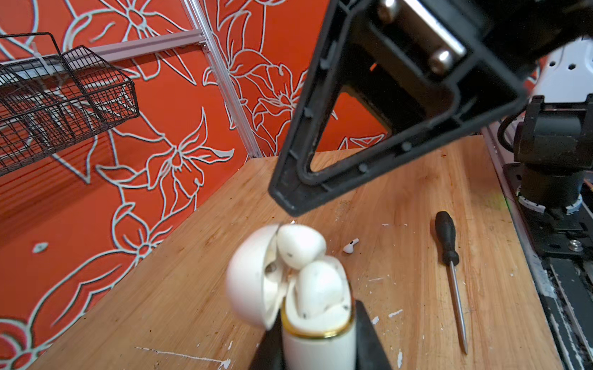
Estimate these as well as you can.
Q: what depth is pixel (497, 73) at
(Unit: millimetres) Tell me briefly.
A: Depth: 61 mm.
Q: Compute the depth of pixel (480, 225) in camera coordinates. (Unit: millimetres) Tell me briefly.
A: Around 336 mm.
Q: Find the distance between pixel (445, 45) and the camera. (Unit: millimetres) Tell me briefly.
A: 64 mm or so.
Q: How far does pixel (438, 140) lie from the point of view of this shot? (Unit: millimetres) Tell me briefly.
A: About 71 mm from the camera.
